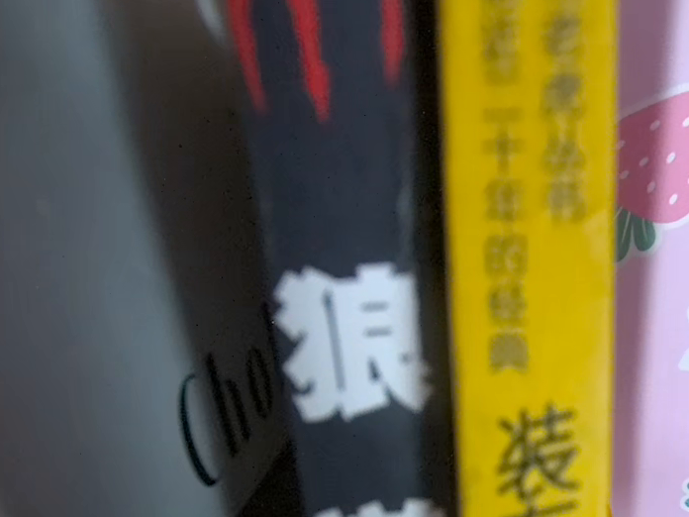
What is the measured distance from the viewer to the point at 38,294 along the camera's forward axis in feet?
0.220

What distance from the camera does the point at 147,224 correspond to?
0.264 feet

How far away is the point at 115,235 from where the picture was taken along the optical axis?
76mm

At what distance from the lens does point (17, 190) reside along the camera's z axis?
0.068m

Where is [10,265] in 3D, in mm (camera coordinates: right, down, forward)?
(-28, 2, 66)

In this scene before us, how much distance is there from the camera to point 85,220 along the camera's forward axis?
73 millimetres

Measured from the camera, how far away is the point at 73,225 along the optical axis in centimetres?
7.2

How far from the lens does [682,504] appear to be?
1.384 feet

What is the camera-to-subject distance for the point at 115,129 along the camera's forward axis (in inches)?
3.09

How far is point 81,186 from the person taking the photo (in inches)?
2.91
